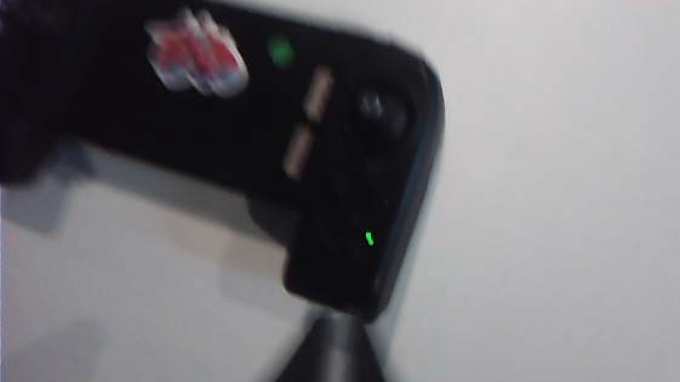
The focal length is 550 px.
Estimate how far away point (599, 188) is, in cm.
21.6
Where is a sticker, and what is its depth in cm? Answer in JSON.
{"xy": [192, 52], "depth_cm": 22.9}
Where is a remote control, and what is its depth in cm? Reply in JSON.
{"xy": [313, 119], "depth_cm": 21.2}
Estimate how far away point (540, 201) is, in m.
0.222
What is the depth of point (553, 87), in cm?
22.5
